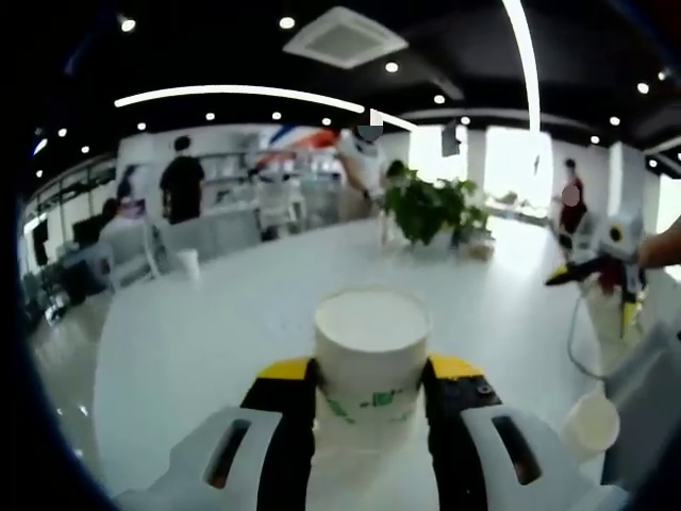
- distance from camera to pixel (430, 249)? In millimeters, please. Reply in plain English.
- Seen from the camera, pixel (430, 249) lies at a depth of 784 millimeters.
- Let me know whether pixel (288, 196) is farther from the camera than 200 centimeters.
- yes
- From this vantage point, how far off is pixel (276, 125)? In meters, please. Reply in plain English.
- The estimated depth of pixel (276, 125) from the camera is 4.325 meters.
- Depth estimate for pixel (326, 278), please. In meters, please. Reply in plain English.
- The estimated depth of pixel (326, 278) from the camera is 0.624 meters.
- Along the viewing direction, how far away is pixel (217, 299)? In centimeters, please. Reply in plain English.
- Pixel (217, 299) sits 49.0 centimeters from the camera.
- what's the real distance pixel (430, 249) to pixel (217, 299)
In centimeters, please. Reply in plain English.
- Pixel (430, 249) and pixel (217, 299) are 69.4 centimeters apart.
